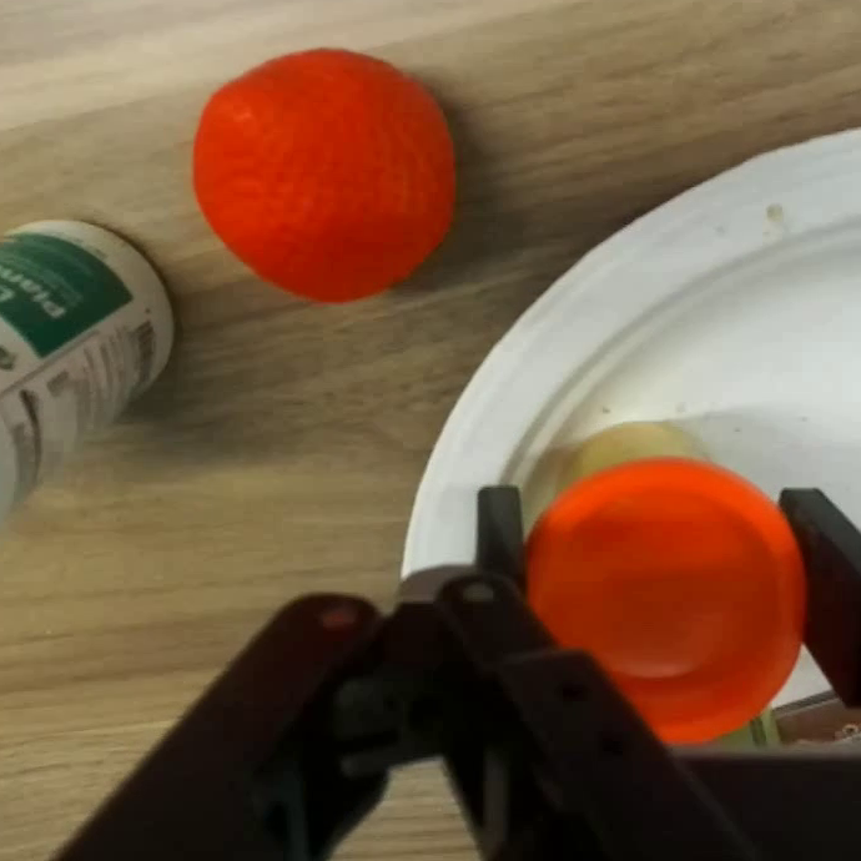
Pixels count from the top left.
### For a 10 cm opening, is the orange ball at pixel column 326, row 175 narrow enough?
Yep.

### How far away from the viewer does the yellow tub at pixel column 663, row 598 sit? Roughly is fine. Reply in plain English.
I'd estimate 16 cm.

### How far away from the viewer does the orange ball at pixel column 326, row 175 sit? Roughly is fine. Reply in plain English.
The orange ball at pixel column 326, row 175 sits about 14 cm away.

